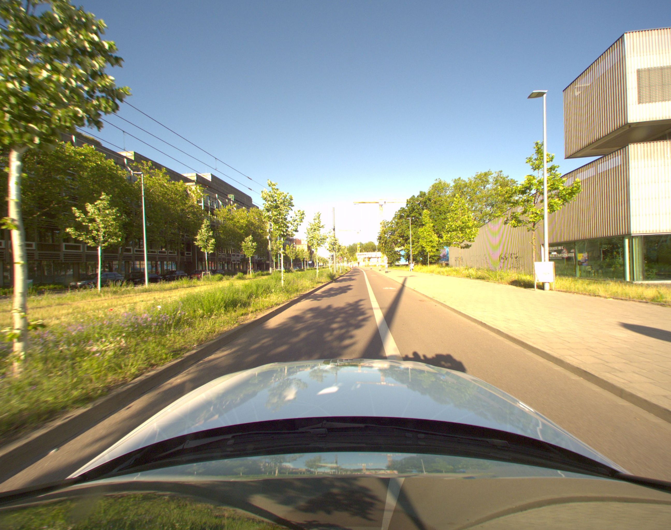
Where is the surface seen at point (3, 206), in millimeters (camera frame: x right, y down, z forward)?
(-33627, -5614, 25046)

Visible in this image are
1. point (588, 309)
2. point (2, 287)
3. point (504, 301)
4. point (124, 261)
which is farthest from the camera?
point (124, 261)

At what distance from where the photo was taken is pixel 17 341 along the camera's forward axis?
12.1 feet

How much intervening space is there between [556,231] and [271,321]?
22837mm

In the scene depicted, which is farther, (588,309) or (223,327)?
(588,309)

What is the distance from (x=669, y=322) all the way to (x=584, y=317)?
1.28 meters

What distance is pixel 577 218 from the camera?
17313mm

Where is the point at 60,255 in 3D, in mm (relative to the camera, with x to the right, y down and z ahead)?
(-36209, -1070, 32508)

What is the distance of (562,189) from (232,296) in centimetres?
1596

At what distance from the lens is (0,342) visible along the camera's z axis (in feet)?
12.3

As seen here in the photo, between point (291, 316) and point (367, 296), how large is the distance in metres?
5.17

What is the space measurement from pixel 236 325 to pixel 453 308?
658cm

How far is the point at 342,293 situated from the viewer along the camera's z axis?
13.6 meters

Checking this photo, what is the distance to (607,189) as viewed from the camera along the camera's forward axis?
14903mm

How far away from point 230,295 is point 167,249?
5250 cm

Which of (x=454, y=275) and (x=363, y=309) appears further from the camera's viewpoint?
(x=454, y=275)

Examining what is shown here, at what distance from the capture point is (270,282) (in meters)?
12.3

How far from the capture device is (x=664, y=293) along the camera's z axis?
730 centimetres

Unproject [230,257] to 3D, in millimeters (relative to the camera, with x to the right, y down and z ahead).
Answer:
(-30352, -1561, 69406)

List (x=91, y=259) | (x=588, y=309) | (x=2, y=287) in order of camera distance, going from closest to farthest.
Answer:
(x=588, y=309) → (x=2, y=287) → (x=91, y=259)

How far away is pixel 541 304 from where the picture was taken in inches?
309

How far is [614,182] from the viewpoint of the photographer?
14.5 metres

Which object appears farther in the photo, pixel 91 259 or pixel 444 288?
pixel 91 259
